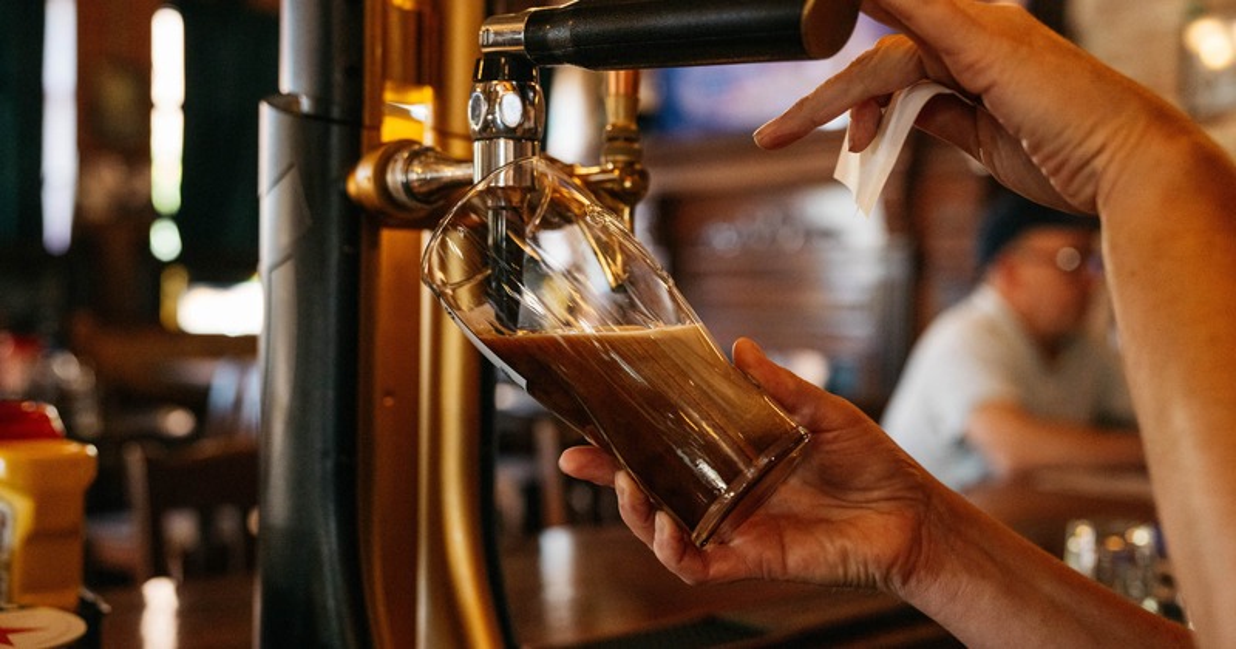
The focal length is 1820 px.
Taking its longest dimension, the glass beer glass measures about 0.151 meters.
